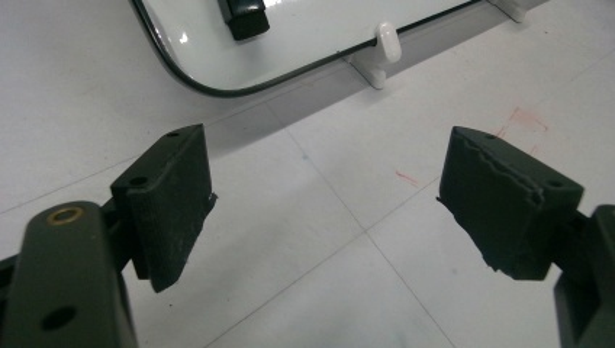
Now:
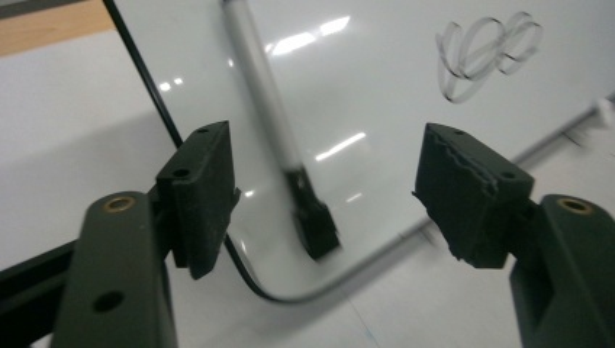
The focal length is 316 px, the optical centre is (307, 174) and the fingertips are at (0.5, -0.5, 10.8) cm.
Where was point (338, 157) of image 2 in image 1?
out of view
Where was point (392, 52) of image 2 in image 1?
out of view
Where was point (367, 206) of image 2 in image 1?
[301, 7]
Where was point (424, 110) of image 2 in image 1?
out of view
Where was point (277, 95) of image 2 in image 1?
out of view
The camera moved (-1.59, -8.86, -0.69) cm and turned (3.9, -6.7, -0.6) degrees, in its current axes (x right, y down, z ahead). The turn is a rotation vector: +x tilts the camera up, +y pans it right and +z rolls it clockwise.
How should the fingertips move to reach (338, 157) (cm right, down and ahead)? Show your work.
In image 1: out of view, so can't triangulate
Depth ≈ 15.6 cm
Right of the camera = (x − centre x) × depth / focal length = (338 − 307) × 15.6 / 316 = 1.5 cm
Down from the camera = (y − centre y) × depth / focal length = (157 − 174) × 15.6 / 316 = -0.8 cm
Offset = (right, down, depth) − fingertips = (1.5, -0.8, 15.6) − (0.5, -0.5, 10.8) = (1.0, -0.3, 4.8) cm
Between the fingers? no
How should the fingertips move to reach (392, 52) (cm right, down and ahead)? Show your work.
In image 1: out of view, so can't triangulate
Depth ≈ 16.3 cm
Right of the camera = (x − centre x) × depth / focal length = (392 − 307) × 16.3 / 316 = 4.4 cm
Down from the camera = (y − centre y) × depth / focal length = (52 − 174) × 16.3 / 316 = -6.3 cm
Offset = (right, down, depth) − fingertips = (4.4, -6.3, 16.3) − (0.5, -0.5, 10.8) = (3.9, -5.8, 5.5) cm
Between the fingers? no
